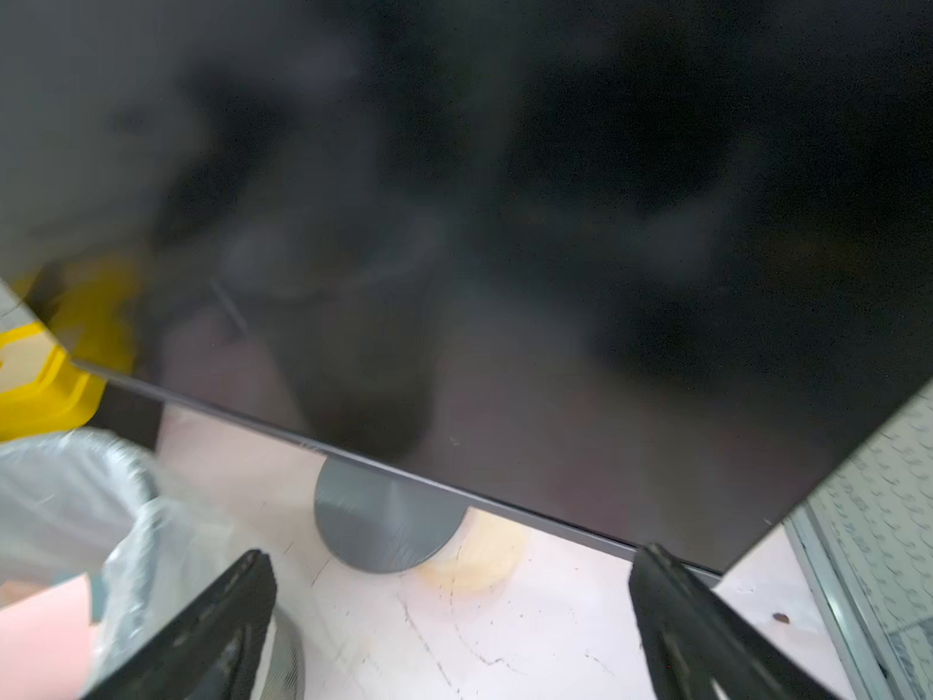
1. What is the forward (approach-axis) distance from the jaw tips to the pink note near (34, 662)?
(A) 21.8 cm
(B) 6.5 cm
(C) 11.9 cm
(B)
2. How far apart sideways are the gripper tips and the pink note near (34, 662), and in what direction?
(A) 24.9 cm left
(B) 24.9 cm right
(A)
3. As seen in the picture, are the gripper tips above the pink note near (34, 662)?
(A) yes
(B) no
(A)
